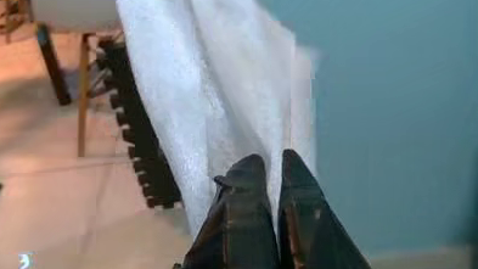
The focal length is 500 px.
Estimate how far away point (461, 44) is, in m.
0.763
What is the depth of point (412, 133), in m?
0.826
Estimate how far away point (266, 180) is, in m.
0.092
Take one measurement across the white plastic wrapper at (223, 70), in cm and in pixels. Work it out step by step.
Actual span ≈ 4.4 cm
Edge pixels: (143, 100), (296, 43)
Apparent span = √((296 - 143)² + (100 - 43)²) = 163 px
